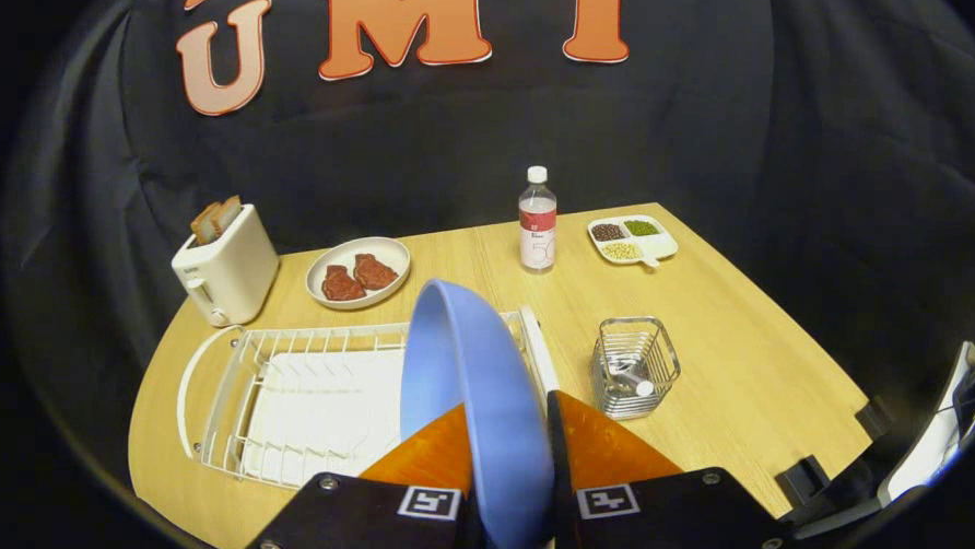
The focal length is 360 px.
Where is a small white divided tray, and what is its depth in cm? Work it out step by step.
Position in the image: (633, 240)
Edge pixels: (589, 236), (677, 243)
Apparent size = √((677 − 589)² + (243 − 236)²) = 88 px
True size ≈ 16.6 cm
Depth = focal length × true size ÷ apparent size = 360 × 16.6 ÷ 88 = 67.9 cm
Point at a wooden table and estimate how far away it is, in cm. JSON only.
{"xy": [737, 365], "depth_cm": 37.3}
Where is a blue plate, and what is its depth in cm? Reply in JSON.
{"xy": [469, 387], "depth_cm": 9.8}
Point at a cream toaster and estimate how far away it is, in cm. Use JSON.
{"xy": [226, 272], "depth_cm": 40.7}
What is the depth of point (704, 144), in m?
0.779
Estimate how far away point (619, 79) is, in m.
0.675
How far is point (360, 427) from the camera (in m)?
0.324
